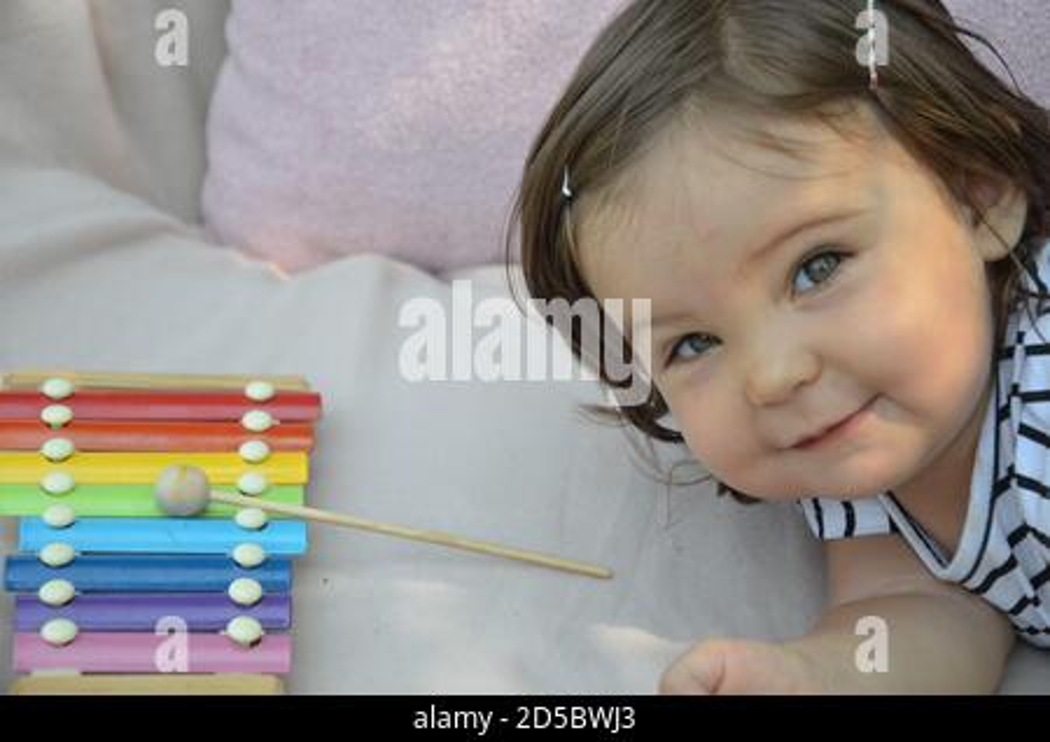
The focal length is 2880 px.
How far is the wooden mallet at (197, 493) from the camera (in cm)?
99.6
